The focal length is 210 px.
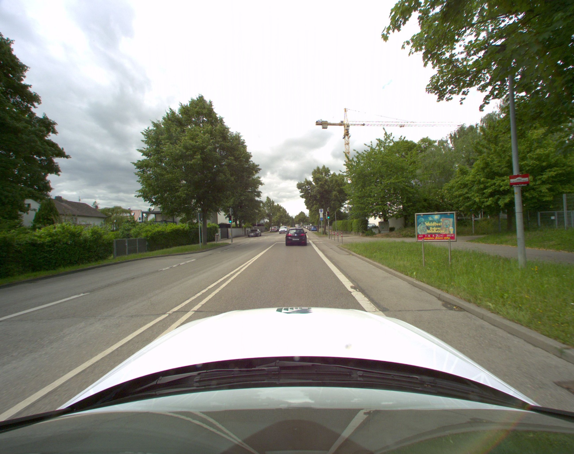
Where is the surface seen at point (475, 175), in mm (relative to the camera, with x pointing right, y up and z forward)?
(12887, 3457, 14988)

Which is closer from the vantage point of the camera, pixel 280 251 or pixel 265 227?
pixel 280 251

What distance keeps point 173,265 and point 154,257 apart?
4276mm

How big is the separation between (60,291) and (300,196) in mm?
29177

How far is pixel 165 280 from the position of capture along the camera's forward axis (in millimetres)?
6762

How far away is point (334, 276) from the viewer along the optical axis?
6403mm

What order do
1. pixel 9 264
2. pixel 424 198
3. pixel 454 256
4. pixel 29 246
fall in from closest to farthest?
pixel 454 256, pixel 9 264, pixel 29 246, pixel 424 198

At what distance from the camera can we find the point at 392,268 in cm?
701

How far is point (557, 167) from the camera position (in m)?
12.5

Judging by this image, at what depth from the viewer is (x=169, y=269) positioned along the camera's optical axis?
8894mm

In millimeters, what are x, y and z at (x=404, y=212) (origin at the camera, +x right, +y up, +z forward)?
(11501, 1324, 21850)

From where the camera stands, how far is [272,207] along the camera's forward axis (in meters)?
61.7

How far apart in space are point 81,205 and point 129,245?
3447 centimetres

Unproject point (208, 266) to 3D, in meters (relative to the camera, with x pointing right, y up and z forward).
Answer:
(-3.44, -1.68, 8.94)

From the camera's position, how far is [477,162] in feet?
49.5

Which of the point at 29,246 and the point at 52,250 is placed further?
the point at 52,250

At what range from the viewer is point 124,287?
611 centimetres

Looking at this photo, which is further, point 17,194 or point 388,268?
point 17,194

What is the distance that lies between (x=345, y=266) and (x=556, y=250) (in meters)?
11.4

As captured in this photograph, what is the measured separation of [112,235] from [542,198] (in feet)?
100

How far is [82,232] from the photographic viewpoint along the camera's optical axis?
50.0 ft

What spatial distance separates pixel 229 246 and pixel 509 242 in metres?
20.0

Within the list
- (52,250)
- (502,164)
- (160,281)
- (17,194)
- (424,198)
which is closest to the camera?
(160,281)
